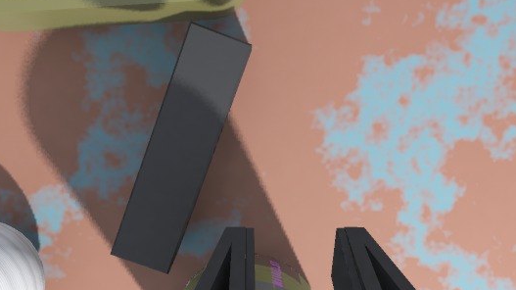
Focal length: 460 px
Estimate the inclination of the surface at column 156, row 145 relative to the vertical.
Approximately 89 degrees.
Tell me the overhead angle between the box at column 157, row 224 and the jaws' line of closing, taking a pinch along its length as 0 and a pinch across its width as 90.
Approximately 70 degrees.
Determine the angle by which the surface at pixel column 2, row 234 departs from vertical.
Approximately 0 degrees.
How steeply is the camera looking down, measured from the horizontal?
Approximately 83 degrees.
